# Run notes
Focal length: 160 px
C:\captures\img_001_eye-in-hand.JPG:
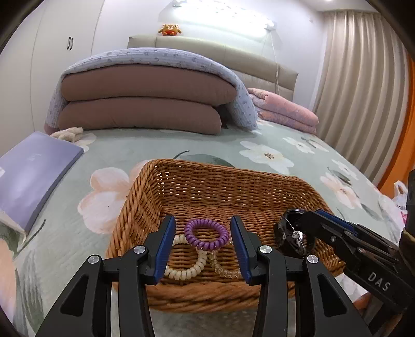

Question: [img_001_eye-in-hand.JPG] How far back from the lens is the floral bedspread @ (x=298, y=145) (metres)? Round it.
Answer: 0.72 m.

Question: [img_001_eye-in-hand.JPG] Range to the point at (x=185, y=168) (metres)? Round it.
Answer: 0.23 m.

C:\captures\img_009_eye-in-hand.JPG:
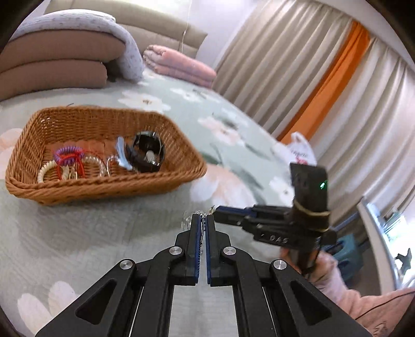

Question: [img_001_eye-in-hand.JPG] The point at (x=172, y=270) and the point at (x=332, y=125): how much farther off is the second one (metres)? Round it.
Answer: 1.25 m.

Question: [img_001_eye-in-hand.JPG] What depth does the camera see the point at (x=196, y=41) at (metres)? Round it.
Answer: 1.12 m.

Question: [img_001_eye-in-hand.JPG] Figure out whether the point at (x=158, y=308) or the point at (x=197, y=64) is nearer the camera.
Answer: The point at (x=158, y=308).

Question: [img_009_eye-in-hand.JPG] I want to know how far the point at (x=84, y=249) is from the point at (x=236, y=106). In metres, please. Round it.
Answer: 2.02 m.

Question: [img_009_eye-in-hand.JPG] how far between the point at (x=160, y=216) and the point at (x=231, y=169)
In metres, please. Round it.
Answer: 0.25 m.

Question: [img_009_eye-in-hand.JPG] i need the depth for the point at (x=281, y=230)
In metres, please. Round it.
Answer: 0.16 m.

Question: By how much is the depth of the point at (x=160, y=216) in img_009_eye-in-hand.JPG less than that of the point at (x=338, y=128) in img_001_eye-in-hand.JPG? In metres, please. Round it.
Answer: 1.08 m.

